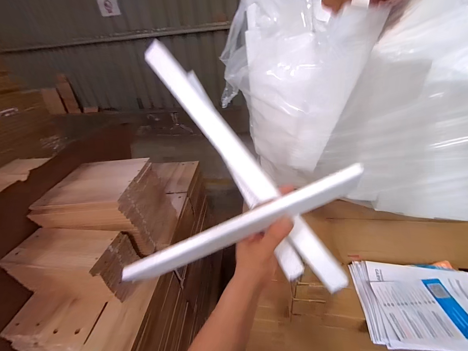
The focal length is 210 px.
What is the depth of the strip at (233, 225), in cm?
22.2
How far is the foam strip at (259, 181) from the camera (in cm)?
26.2
